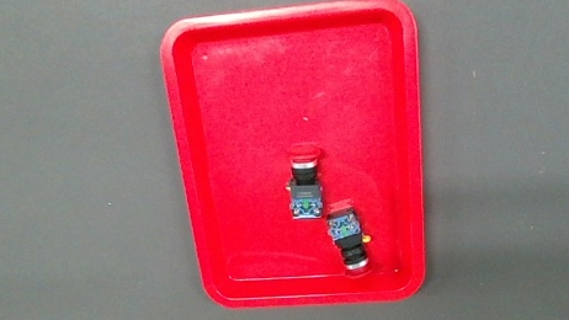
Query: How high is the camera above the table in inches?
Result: The camera is at 21.2 inches.
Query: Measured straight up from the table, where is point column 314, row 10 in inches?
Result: Its height is 0.6 inches.
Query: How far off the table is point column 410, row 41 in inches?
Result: It's 0.9 inches up.
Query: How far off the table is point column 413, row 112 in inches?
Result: Its height is 0.9 inches.
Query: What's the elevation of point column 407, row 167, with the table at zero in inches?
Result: It's 0.7 inches up.
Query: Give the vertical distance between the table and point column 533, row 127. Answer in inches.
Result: Its height is 0.0 inches.
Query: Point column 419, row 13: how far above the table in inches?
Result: Its height is 0.0 inches.
